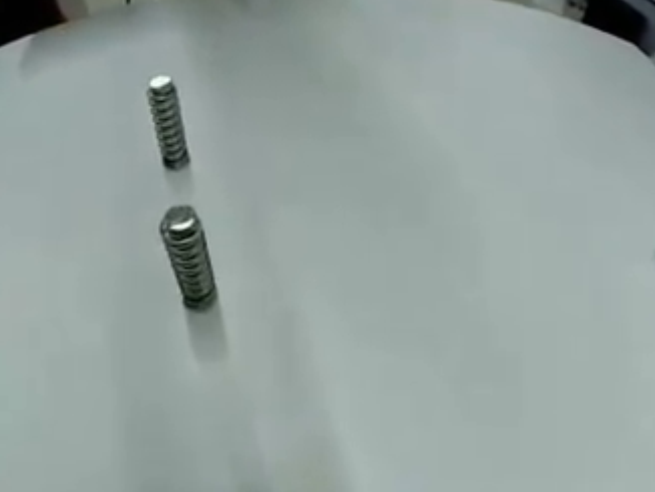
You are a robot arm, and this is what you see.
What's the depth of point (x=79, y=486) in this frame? 0.128 m
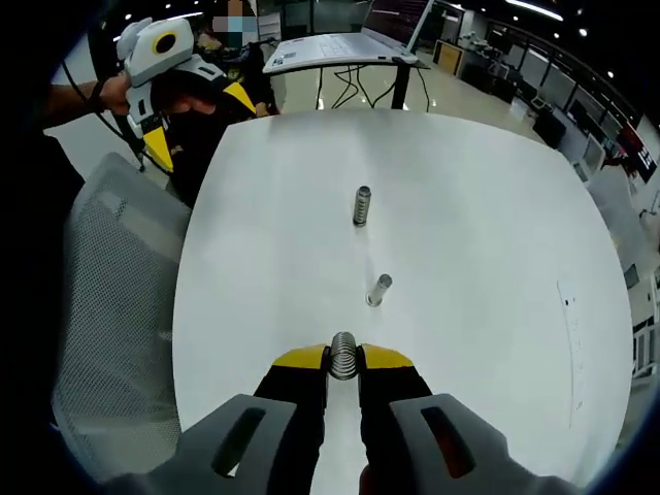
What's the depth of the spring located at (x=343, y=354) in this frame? 0.109 m
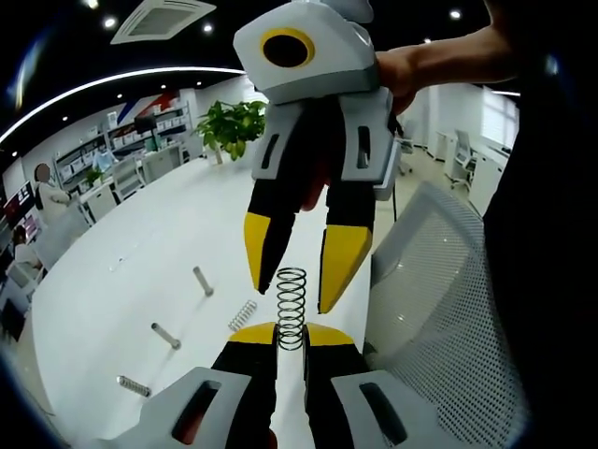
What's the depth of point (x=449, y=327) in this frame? 0.153 m
